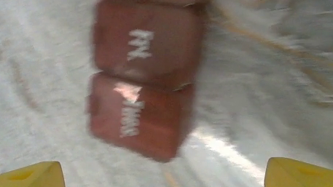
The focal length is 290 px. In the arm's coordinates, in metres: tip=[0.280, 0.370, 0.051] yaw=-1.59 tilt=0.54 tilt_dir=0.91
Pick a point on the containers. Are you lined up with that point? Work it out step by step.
Containers: at (146, 33)
Going straight down, the gripper lands at: (180, 156)
Gap right in the image: about -0.009 m
Gap up in the image: about 0.046 m
Image right, in the arm's axes = (cos(yaw), sin(yaw)) = (cos(-1.59), sin(-1.59)) = (-0.019, -1.000)
Image up, in the arm's axes = (-sin(yaw), cos(yaw)) = (1.000, -0.019)
Move = gap right * image right + gap up * image up = -0.009 * (-0.019, -1.000) + 0.046 * (1.000, -0.019) = (0.046, 0.008) m
New position = tip + move = (0.280, 0.370) + (0.046, 0.008) = (0.326, 0.378) m
Length of the move = sqrt(0.046^2 + 0.008^2) = 0.047 m
Lined up (within 0.02 m)? 0.047 >= 0.02, so no
